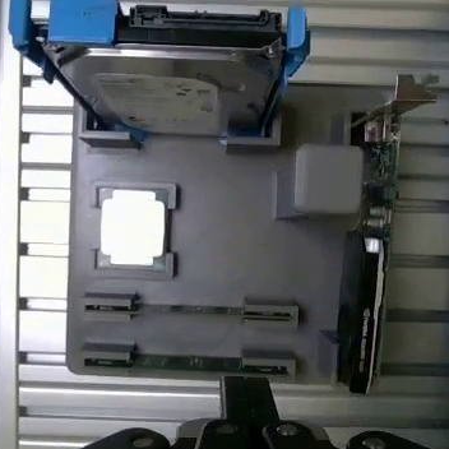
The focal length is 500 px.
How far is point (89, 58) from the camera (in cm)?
20.6
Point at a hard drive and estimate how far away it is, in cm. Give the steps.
Position in the image: (148, 70)
Edge pixels: (33, 61), (288, 78)
Size in the image = √((288 - 33)² + (78 - 61)²) = 256 px
Actual size ≈ 11.1 cm
Distance from the camera = focal length · actual size / size in the image = 500 · 11.1 / 256 = 21.7 cm
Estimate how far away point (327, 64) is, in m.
0.352
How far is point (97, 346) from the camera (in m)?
0.348
